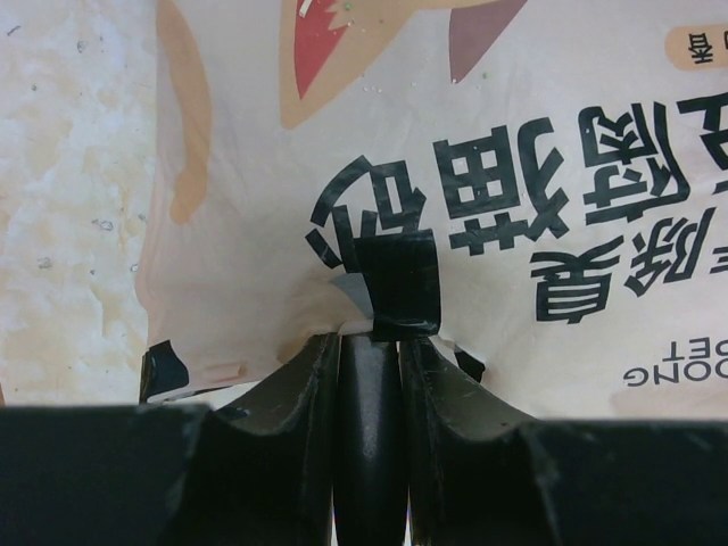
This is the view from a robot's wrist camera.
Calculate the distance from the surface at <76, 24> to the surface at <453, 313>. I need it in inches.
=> 8.2 in
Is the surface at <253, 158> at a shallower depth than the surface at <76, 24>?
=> yes
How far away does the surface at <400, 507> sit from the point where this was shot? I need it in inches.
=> 4.0 in
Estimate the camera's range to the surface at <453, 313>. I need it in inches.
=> 4.2 in
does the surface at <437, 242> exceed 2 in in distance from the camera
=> yes
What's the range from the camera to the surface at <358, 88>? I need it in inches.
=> 3.9 in
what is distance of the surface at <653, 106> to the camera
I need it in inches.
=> 4.0 in
